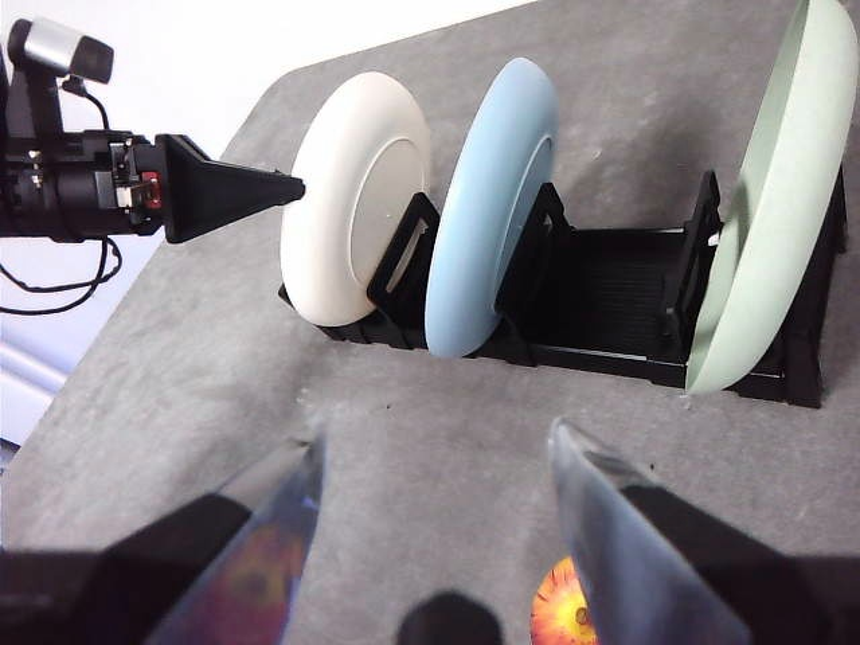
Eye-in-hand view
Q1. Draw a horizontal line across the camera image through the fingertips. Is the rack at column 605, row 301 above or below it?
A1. Above.

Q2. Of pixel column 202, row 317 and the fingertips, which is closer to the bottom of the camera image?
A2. The fingertips.

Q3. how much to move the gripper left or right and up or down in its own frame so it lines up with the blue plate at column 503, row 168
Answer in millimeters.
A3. 33 millimeters to the right and 32 millimeters up.

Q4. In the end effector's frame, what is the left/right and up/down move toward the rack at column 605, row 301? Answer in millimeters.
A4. 121 millimeters to the right and 74 millimeters down.

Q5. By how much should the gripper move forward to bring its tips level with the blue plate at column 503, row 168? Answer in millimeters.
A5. Approx. 209 millimeters.

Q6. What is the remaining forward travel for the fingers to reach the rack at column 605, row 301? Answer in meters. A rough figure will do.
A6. Approx. 0.30 meters.

